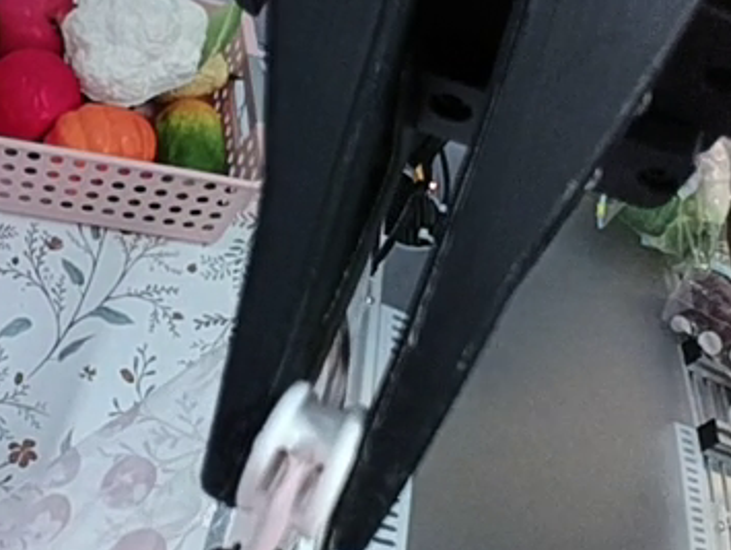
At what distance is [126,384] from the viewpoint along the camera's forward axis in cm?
42.5

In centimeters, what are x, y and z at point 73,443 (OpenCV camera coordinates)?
(-17.1, 10.4, 38.5)

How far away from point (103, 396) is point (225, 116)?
251mm

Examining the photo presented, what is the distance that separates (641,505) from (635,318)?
228 millimetres

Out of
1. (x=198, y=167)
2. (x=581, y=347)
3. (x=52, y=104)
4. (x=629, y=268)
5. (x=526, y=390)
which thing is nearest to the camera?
(x=52, y=104)

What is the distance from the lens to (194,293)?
48.9cm

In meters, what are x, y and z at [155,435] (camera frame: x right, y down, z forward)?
(-0.128, 0.102, 0.416)

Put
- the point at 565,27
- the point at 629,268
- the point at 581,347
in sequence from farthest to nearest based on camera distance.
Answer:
the point at 629,268, the point at 581,347, the point at 565,27

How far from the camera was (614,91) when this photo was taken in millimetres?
67

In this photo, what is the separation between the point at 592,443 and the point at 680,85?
56.5 centimetres

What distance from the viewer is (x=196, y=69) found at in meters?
0.480

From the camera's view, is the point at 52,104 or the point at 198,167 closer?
the point at 52,104

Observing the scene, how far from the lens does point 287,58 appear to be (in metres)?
0.071

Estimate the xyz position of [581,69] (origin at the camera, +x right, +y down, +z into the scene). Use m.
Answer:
(0.022, -0.020, 0.067)

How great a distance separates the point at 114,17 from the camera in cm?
43.9

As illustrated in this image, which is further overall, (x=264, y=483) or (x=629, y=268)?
(x=629, y=268)

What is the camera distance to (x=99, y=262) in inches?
18.16

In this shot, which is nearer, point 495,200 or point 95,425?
point 495,200

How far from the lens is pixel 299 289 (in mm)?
71

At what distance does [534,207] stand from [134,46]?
0.440m

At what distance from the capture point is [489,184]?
2.72 inches

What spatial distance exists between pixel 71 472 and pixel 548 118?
15.11 inches

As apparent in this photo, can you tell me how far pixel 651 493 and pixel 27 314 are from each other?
565mm
